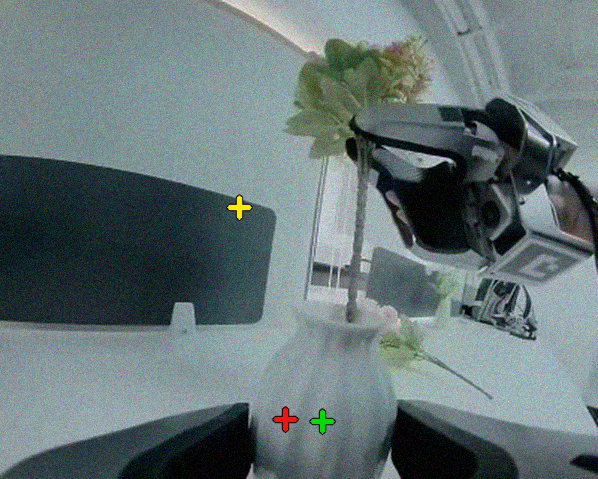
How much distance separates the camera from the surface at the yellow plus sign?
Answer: About 16.8 inches
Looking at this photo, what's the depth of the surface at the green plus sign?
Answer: About 1.6 inches
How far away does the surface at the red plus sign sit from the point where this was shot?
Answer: About 1.7 inches
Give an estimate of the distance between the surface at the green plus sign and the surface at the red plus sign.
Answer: About 0.4 inches
